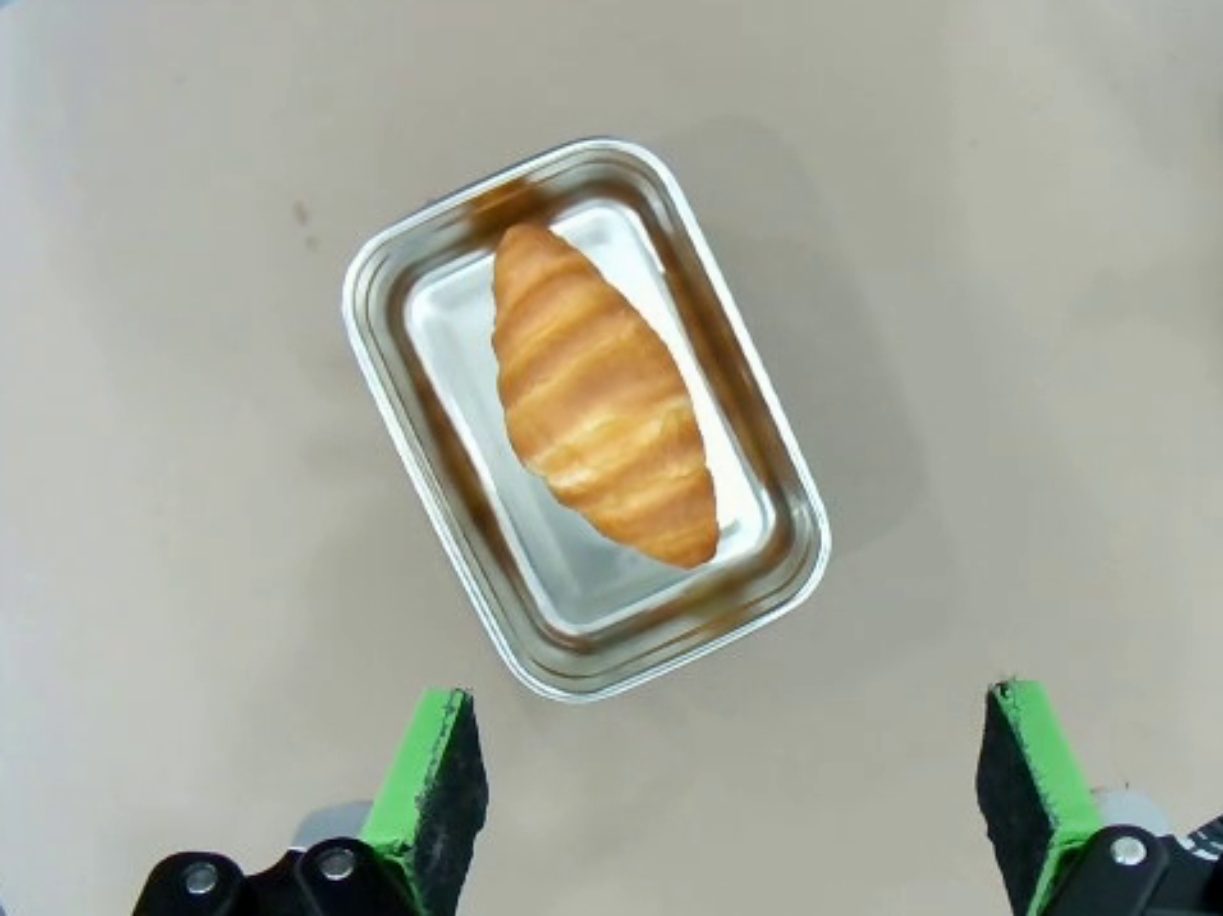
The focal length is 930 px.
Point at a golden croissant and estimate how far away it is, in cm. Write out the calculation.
Position in the image: (594, 397)
Edge pixels: (536, 227), (644, 552)
Span in pixels = √((644 - 536)² + (552 - 227)²) = 342 px
True span ≈ 13.1 cm
Depth = focal length × true span / span in pixels = 930 × 13.1 / 342 = 35.6 cm
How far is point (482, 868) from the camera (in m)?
0.384
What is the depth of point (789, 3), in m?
0.365
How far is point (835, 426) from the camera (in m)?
0.383
